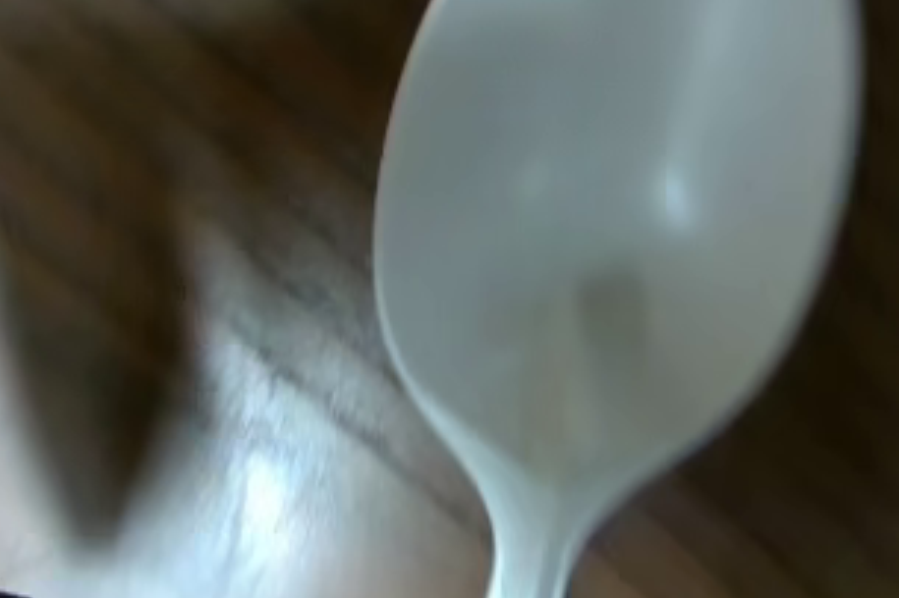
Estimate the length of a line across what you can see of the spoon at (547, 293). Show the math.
Actual size ≈ 4.2 cm
Opposite edges: (376, 241), (773, 363)
Size in the image = √((773 − 376)² + (363 − 241)²) = 415 px
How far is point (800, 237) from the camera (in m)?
0.09
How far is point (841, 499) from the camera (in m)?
0.11
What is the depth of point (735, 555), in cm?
11.0
